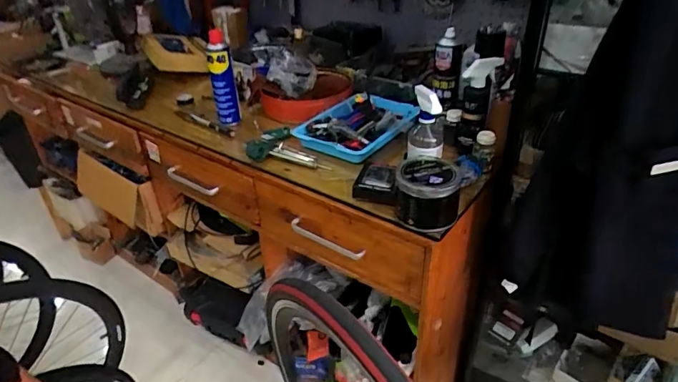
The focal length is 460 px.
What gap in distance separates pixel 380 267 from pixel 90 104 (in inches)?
45.11

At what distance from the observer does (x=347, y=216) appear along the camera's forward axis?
1.003m

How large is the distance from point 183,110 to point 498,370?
122.9cm

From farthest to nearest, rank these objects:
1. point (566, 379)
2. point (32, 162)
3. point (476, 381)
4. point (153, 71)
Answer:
1. point (32, 162)
2. point (153, 71)
3. point (476, 381)
4. point (566, 379)

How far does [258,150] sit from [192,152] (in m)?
0.214

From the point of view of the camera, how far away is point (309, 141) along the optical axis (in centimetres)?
117.0

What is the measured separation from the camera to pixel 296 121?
1381 millimetres

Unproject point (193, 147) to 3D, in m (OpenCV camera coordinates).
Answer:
(-0.394, -0.117, 1.252)

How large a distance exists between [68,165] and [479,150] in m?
1.806

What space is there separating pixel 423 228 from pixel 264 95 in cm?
70.9

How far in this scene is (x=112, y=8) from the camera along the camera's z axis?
64.74 inches

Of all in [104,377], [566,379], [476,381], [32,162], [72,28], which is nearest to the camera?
[104,377]

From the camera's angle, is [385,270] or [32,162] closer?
[385,270]

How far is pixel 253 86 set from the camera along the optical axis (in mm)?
1483

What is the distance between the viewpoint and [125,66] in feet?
5.421

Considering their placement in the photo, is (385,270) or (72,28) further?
(72,28)

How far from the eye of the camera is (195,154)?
4.090 feet

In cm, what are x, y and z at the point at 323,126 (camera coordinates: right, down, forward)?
(-4.0, -16.8, 120.0)

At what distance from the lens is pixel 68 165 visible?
2.047 metres

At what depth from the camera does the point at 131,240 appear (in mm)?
1954

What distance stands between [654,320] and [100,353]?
4.826 feet

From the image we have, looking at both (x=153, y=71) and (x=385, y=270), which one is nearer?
(x=385, y=270)

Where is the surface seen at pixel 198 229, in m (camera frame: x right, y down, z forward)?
(-0.456, 0.126, 1.499)
